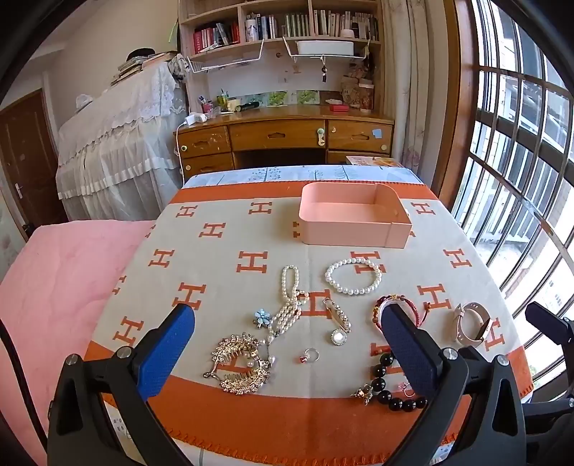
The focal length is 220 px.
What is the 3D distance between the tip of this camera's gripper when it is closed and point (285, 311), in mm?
140

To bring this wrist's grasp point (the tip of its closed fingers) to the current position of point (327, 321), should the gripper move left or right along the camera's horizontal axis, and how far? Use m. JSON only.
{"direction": "right", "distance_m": 0.050}

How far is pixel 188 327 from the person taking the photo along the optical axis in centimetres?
9.7

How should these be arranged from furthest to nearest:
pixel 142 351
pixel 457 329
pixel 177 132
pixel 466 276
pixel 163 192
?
1. pixel 163 192
2. pixel 177 132
3. pixel 466 276
4. pixel 457 329
5. pixel 142 351

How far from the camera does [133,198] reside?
120.8 centimetres

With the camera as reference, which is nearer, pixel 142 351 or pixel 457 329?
pixel 142 351

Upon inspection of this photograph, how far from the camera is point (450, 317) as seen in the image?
0.726 feet

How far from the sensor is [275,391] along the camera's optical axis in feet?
0.619

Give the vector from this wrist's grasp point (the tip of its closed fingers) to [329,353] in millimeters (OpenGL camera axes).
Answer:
(48, -85, -86)

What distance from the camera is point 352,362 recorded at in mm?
205

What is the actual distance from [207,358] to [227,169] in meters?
1.114

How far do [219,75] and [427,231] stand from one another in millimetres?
1618

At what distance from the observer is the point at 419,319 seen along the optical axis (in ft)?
0.747

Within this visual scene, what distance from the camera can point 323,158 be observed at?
44.04 inches

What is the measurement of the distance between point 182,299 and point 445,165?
3.305 feet

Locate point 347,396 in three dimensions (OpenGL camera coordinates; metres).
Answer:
(0.062, -0.155, -0.176)

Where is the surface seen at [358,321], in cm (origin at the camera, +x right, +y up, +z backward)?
(8.7, -9.3, -24.2)

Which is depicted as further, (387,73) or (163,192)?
(163,192)

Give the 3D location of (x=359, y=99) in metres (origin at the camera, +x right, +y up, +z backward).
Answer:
(0.418, 0.821, -1.010)

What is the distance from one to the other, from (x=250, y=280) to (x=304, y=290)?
0.253 ft

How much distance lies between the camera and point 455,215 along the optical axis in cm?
78.5

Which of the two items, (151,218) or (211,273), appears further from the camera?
(151,218)

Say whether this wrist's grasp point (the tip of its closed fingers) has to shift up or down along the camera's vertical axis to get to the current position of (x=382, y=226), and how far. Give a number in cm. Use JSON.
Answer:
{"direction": "up", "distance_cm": 5.9}

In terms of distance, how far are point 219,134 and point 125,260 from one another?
0.795 meters

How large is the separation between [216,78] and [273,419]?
5.811 ft

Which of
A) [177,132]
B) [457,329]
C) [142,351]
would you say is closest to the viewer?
[142,351]

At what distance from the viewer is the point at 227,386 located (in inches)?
7.54
